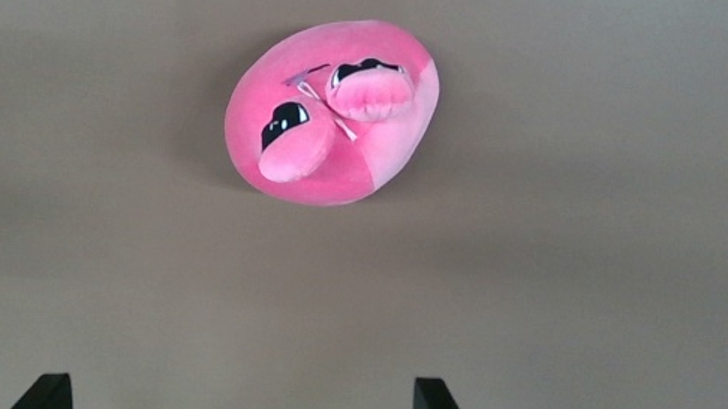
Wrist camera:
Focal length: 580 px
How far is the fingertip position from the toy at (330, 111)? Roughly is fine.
26 centimetres

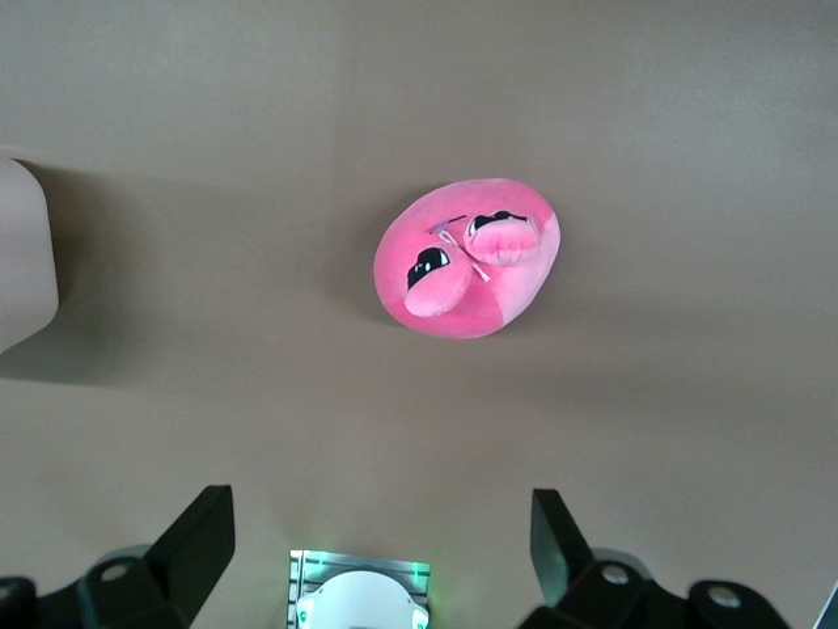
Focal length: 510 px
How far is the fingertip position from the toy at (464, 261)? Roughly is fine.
25 centimetres

